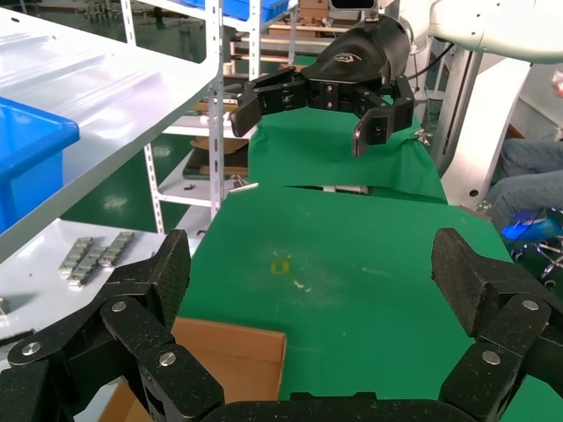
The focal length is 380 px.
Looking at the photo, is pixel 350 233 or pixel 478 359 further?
pixel 350 233

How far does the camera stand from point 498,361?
0.268ft

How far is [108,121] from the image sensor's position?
48.5 centimetres

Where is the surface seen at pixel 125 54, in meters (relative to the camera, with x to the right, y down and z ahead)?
(-0.279, -0.279, 0.684)

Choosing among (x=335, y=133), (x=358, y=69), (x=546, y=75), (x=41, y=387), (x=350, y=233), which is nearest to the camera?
(x=41, y=387)

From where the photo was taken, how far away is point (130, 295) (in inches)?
4.34

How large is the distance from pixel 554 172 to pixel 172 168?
2.184 meters

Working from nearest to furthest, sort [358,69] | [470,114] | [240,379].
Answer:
[358,69], [240,379], [470,114]

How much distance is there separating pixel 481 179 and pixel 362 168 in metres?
0.871

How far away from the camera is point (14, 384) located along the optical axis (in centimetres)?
8.0

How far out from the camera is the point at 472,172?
1.910m

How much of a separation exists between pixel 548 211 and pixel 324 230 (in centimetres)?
193.0

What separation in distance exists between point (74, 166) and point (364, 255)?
525 millimetres

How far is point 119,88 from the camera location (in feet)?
1.898

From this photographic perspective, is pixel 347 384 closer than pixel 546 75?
Yes

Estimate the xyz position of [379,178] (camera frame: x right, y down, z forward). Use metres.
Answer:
(0.361, -0.121, 1.411)

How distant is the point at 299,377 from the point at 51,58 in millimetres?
622

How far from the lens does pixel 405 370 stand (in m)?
0.523

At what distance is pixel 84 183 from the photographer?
0.378 metres

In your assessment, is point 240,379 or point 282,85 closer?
point 282,85

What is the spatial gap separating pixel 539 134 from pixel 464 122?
1805mm

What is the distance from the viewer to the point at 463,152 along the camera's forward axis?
6.150 ft

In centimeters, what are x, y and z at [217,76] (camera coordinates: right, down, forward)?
(-11.8, -25.0, 71.0)
